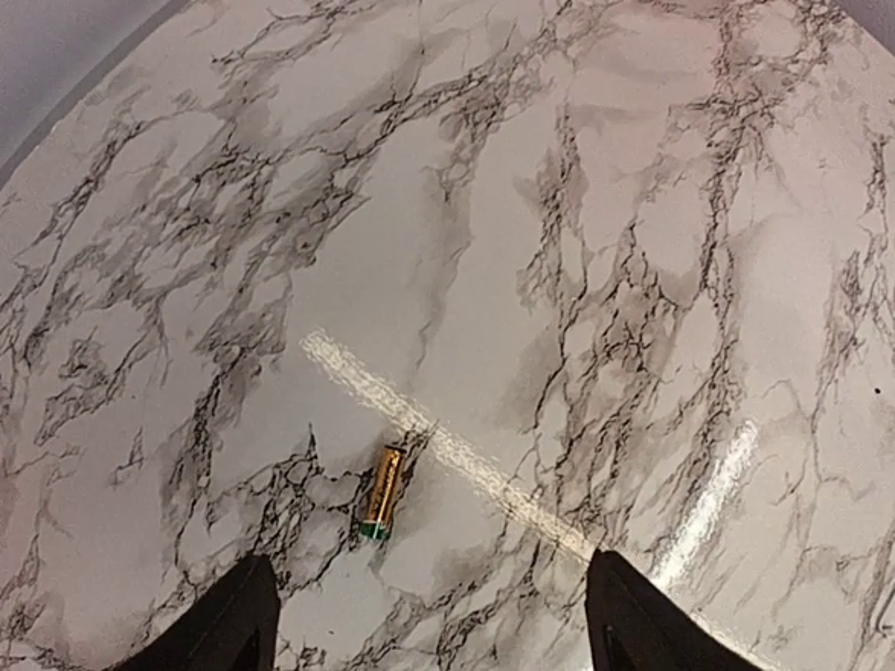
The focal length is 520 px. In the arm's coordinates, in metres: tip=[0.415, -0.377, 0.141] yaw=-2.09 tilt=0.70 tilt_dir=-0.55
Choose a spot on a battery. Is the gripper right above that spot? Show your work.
Battery: at (377, 522)
Going straight down, the gripper lands at: (425, 514)
Gap right in the picture ≈ -0.021 m
Gap up in the picture ≈ -0.003 m
Picture right, in the arm's axes = (cos(yaw), sin(yaw)) = (cos(-2.09), sin(-2.09)) = (-0.496, -0.868)
Picture up, in the arm's axes = (-sin(yaw), cos(yaw)) = (0.868, -0.496)
Move = gap right × picture right + gap up × picture up = -0.021 × (-0.496, -0.868) + (-0.003) × (0.868, -0.496) = (0.008, 0.020) m
New position = tip + move = (0.415, -0.377) + (0.008, 0.020) = (0.423, -0.357) m
Length of the move = √(0.008² + 0.020²) = 0.022 m
Lined up (within 0.02 m)? 0.022 ≥ 0.02, so no
